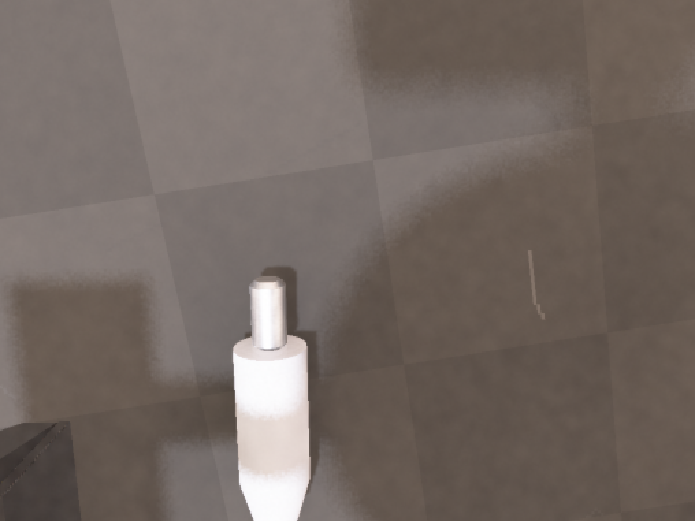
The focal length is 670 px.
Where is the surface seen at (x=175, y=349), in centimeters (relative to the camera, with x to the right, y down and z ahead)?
(-2.8, 1.5, 11.2)

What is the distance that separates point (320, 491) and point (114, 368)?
1.62 inches

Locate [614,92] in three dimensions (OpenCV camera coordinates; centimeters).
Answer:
(4.1, -2.6, 10.2)

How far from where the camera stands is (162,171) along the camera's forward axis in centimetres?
10.5

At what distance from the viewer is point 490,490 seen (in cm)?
11.9

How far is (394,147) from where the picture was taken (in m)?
0.104

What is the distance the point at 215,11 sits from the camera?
3.91 inches

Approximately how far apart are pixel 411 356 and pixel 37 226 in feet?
0.208

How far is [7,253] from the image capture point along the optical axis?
0.108m

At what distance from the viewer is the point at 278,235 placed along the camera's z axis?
10.7 cm

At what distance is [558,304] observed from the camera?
11.1cm

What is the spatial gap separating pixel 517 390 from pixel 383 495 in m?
0.030

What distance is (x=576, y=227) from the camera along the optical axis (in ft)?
0.352

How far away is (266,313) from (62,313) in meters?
0.035
